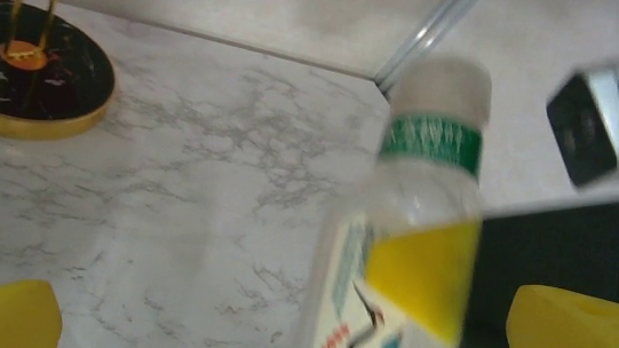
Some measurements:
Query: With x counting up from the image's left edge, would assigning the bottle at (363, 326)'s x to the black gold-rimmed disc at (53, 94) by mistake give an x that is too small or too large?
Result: too large
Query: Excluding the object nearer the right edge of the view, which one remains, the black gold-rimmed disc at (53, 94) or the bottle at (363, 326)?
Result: the black gold-rimmed disc
